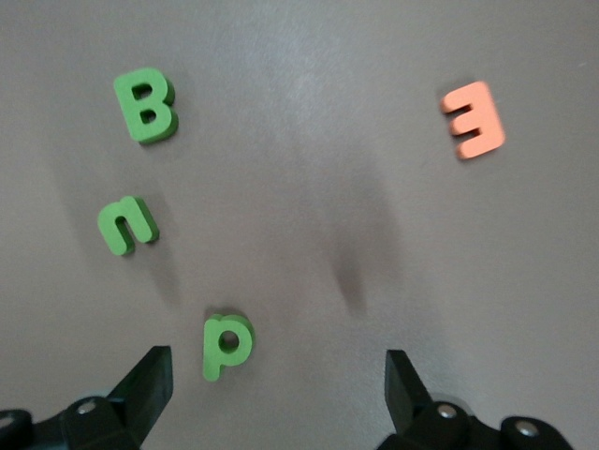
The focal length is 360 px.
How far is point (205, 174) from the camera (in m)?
0.179
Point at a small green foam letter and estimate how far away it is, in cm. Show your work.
Pixel: (132, 210)
Edge pixels: (102, 236), (150, 212)
Size in pixels = sqrt((150 - 102)^2 + (236 - 212)^2) = 54 px
True size ≈ 2.6 cm
Distance = focal length * true size / size in pixels = 360 * 2.6 / 54 = 17.3 cm
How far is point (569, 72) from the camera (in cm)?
16.9
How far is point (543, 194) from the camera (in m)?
0.175
